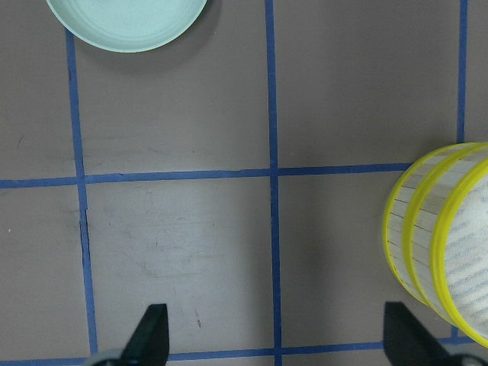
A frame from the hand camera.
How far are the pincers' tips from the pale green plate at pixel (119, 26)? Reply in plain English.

Straight-line range from the fingertips to the pale green plate at pixel (119, 26): 0.393 m.

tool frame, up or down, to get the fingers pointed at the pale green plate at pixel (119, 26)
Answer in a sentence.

For pointing at the pale green plate at pixel (119, 26), the required vertical shift in the gripper's frame is up.

